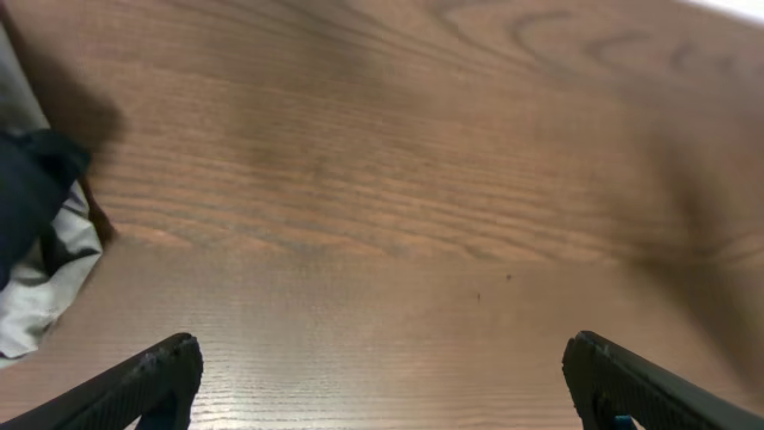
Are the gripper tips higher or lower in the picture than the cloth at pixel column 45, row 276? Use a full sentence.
In the picture, the gripper tips appear lower than the cloth at pixel column 45, row 276.

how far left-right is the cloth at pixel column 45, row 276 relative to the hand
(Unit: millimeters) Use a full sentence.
The lateral move that lines the hand up with the cloth at pixel column 45, row 276 is 212 millimeters left.

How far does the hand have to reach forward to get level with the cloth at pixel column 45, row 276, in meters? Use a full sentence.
Ignoring sideways offset, the cloth at pixel column 45, row 276 is ahead of the fingertips along the gripper's pointing direction by 0.127 meters.

